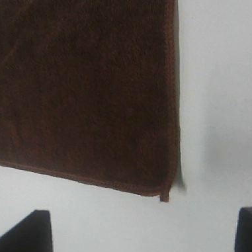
The fingertips would draw level with the towel at pixel (63, 86) after a forward move of 0.13 metres.
With respect to the fingers, the towel at pixel (63, 86) is located on the left.
